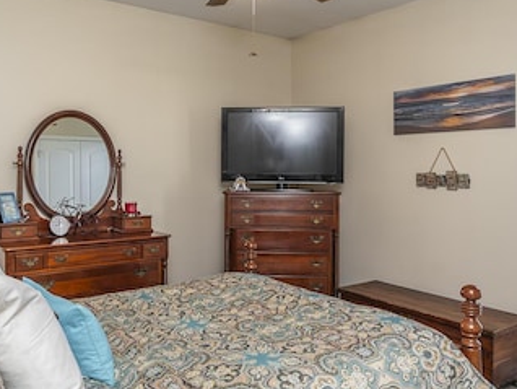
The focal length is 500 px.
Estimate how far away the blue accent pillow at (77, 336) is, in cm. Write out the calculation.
Endpoints: (23, 277), (113, 385)
Physical span ≈ 45.2 cm
Span in the image = √((113 − 23)² + (385 − 277)²) = 141 px
Depth = focal length × physical span / span in the image = 500 × 45.2 / 141 = 160.3 cm
